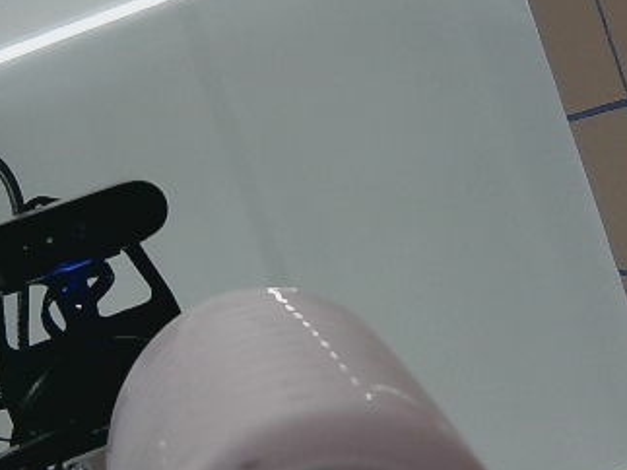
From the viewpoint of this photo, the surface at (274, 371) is 15 centimetres away.
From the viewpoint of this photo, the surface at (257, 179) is 241 centimetres away.
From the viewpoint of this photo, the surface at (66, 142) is 238 centimetres away.
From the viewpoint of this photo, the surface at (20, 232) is 30 centimetres away.
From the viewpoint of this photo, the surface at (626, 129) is 115 centimetres away.
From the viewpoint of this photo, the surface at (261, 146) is 240 centimetres away.
